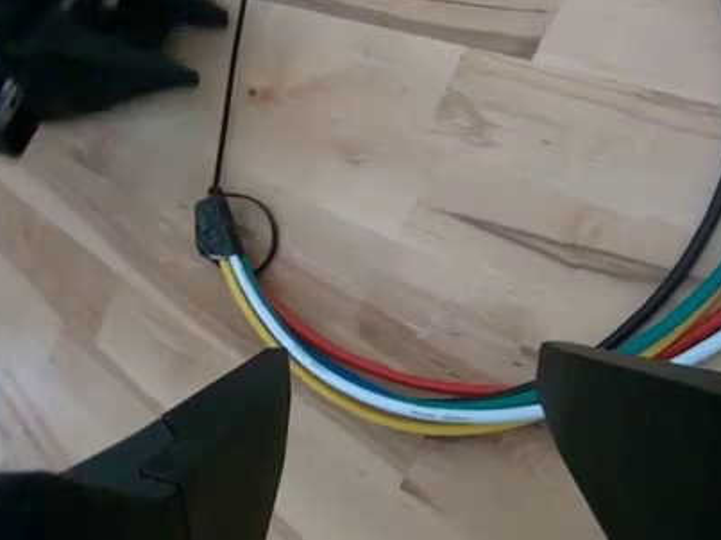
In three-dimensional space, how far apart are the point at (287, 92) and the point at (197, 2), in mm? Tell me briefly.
The straight-line distance between the point at (287, 92) and the point at (197, 2) is 81 mm.
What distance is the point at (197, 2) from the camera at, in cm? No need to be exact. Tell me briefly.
The depth of the point at (197, 2) is 32 cm.
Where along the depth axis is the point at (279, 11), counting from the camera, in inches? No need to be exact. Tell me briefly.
The point at (279, 11) appears at a camera distance of 12 in.
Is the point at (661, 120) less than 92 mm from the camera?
no
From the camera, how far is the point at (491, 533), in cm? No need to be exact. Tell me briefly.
The camera is separated from the point at (491, 533) by 21 cm.
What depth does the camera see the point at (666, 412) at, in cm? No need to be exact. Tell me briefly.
In this image, the depth of the point at (666, 412) is roughly 8 cm.
